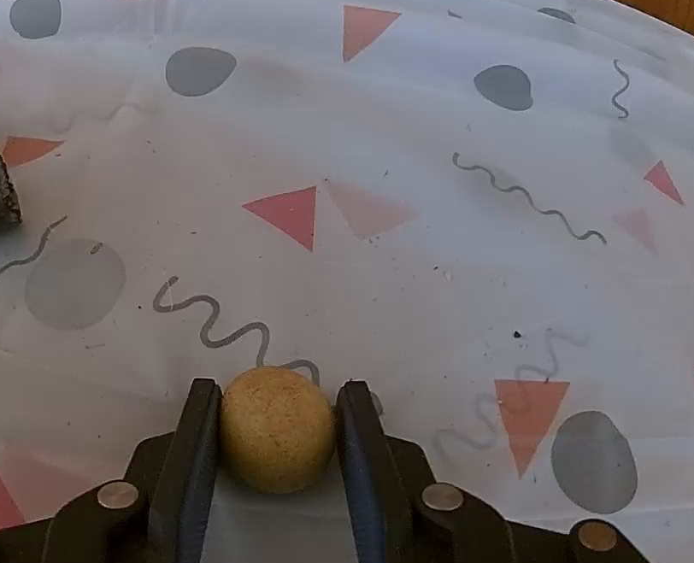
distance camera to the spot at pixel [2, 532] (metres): 0.06
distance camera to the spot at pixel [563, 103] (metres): 0.23
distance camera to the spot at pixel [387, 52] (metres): 0.22
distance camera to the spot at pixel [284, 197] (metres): 0.17
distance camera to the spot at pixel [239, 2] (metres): 0.21
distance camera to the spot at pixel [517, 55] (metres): 0.22
